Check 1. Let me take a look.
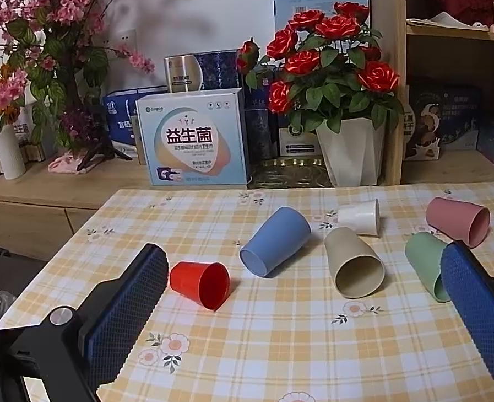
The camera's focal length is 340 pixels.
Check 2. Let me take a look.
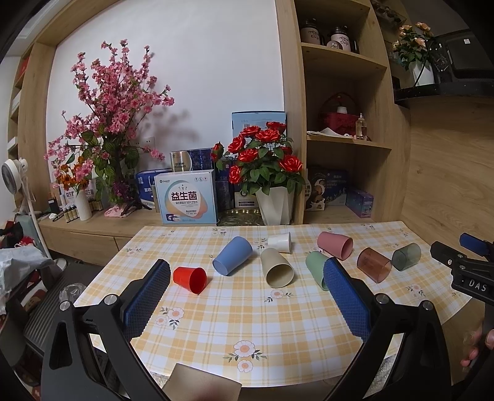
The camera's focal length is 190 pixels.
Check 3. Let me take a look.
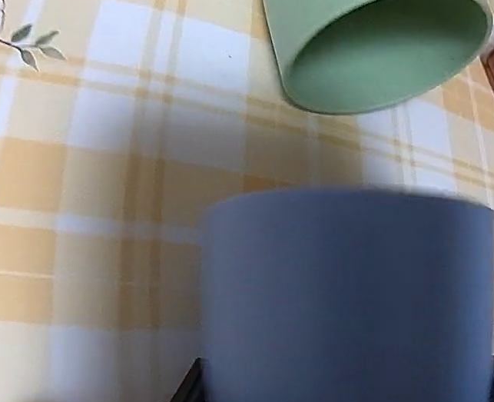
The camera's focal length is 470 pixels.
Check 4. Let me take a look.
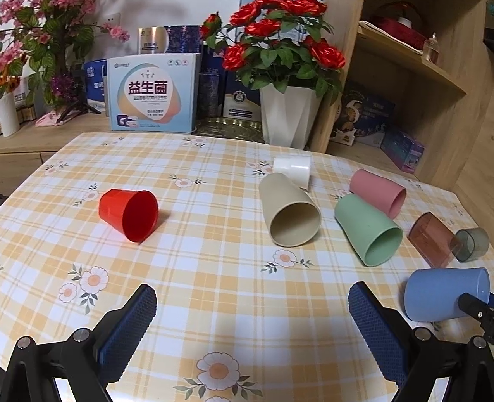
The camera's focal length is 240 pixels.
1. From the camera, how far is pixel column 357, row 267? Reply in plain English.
Looking through the camera, pixel column 357, row 267 is about 30 cm away.
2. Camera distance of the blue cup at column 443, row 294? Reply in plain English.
The distance from the camera to the blue cup at column 443, row 294 is 19 cm.
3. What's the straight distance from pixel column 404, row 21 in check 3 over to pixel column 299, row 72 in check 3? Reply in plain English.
The straight-line distance between pixel column 404, row 21 in check 3 and pixel column 299, row 72 in check 3 is 5 cm.
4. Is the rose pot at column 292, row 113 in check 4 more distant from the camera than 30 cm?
Yes
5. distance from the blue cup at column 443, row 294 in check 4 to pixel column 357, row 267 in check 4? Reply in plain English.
The 3D distance between the blue cup at column 443, row 294 in check 4 and pixel column 357, row 267 in check 4 comes to 13 cm.
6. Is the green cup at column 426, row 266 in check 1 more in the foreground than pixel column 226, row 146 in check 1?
Yes
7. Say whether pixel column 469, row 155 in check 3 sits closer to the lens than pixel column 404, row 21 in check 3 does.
No
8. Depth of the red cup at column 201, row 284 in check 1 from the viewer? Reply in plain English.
Along the camera's viewing axis, the red cup at column 201, row 284 in check 1 is 43 cm out.
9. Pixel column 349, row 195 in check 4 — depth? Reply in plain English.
The camera is separated from pixel column 349, row 195 in check 4 by 35 cm.
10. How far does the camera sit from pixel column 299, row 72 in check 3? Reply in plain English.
Pixel column 299, row 72 in check 3 is at a depth of 16 cm.
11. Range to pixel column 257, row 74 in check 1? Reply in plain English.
The camera is separated from pixel column 257, row 74 in check 1 by 73 cm.
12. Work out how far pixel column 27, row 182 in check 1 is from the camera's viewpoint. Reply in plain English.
In camera coordinates, pixel column 27, row 182 in check 1 has a depth of 102 cm.
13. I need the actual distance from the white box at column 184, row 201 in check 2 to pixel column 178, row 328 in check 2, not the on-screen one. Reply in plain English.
The segment joining the white box at column 184, row 201 in check 2 and pixel column 178, row 328 in check 2 has a length of 58 cm.
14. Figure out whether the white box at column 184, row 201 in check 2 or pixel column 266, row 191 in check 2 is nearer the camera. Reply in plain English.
Of pixel column 266, row 191 in check 2 and the white box at column 184, row 201 in check 2, the shallower in depth is pixel column 266, row 191 in check 2.
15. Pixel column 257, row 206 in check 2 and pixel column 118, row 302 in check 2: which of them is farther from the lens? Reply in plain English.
When pixel column 257, row 206 in check 2 and pixel column 118, row 302 in check 2 are compared by camera distance, the farther is pixel column 257, row 206 in check 2.
